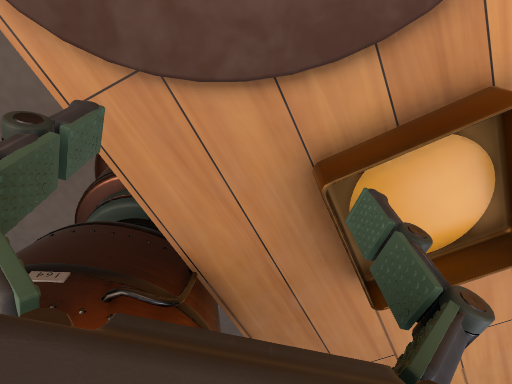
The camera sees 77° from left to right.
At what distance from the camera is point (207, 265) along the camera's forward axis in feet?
1.580

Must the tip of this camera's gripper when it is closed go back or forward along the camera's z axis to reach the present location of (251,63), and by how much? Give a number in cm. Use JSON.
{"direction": "forward", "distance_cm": 15.3}

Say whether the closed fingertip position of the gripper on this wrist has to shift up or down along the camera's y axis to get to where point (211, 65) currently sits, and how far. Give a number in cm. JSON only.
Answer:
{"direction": "up", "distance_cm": 11.6}

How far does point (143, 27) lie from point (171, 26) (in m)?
0.027

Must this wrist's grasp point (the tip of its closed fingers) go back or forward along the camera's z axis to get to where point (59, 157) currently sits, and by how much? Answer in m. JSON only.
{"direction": "back", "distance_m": 0.042}

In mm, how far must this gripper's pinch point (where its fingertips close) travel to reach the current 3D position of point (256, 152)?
227

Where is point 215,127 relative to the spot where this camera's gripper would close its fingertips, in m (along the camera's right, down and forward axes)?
(-0.038, -0.064, 0.207)

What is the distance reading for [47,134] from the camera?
4.44 inches

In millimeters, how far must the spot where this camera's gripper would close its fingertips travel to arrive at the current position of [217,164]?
235

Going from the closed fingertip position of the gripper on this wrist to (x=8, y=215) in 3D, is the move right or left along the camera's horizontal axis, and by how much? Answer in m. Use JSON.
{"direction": "left", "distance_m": 0.067}

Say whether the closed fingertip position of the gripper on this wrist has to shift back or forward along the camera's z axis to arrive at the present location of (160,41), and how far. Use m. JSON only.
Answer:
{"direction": "forward", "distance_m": 0.140}

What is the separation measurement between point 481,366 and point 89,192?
922mm

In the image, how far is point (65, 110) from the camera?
13.4 centimetres

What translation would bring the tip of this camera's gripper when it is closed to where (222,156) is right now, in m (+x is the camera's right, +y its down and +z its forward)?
(-0.032, -0.032, 0.225)

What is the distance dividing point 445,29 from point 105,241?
51.6cm

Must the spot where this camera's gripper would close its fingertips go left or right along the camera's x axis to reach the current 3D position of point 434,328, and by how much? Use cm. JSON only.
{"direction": "right", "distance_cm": 6.2}

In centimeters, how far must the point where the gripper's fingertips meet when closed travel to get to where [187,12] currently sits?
21.0

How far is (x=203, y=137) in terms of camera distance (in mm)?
382

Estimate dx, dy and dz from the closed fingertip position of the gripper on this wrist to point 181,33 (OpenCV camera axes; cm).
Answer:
(-6.2, -14.1, 13.7)

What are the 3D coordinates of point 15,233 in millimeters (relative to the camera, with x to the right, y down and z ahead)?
(-1039, 179, 1379)
